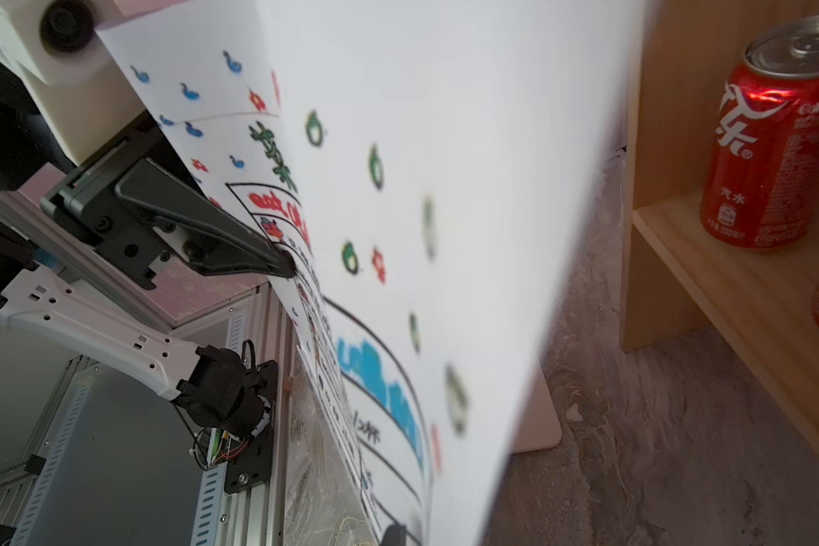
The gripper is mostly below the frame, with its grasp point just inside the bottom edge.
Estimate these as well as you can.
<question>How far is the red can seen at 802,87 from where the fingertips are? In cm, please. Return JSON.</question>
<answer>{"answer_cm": 26.9}</answer>
